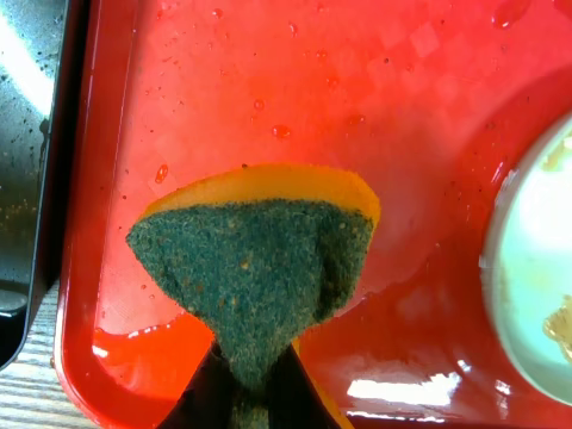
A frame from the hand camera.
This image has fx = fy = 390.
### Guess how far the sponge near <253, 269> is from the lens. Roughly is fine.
3 inches

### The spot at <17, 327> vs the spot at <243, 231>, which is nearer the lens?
the spot at <243, 231>

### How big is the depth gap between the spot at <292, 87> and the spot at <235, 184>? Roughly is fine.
4 inches

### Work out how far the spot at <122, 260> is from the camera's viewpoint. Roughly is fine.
7 inches

